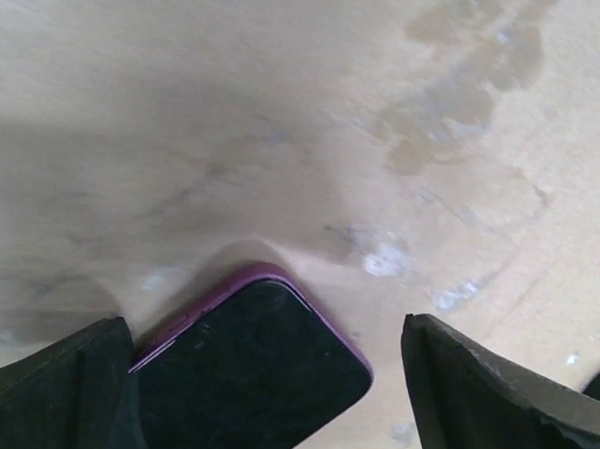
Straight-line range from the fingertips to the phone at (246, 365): 2 cm.
